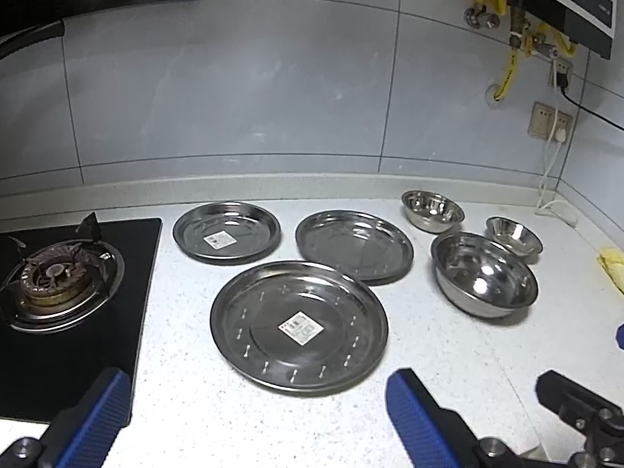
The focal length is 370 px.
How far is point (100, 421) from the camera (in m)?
0.090
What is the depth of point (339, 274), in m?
0.474
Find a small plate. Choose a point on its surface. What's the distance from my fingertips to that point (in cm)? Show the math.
Where the fingertips would meet: pixel (256, 362), depth ≈ 13.1 cm
Small plate: pixel (225, 233), depth ≈ 57.8 cm
Ahead = object depth - fingertip depth = 57.8 - 13.1 = 44.7 cm
Right of the fingertips ≈ -5.0 cm
Down from the fingertips ≈ -8.8 cm
Total distance = √(ahead² + right² + down²) = √(44.7² + (-5.0)² + (-8.8)²) = 45.8 cm
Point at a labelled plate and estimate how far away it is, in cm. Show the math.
Position in the image: (298, 327)
Edge pixels: (211, 311), (386, 343)
Size in the image = √((386 - 211)² + (343 - 311)²) = 178 px
True size ≈ 20.1 cm
Distance = focal length × true size / size in the image = 370 × 20.1 / 178 = 41.8 cm
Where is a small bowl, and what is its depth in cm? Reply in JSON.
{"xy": [430, 212], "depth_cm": 62.6}
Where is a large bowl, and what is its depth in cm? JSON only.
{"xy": [483, 279], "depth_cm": 48.8}
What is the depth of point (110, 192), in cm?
62.5
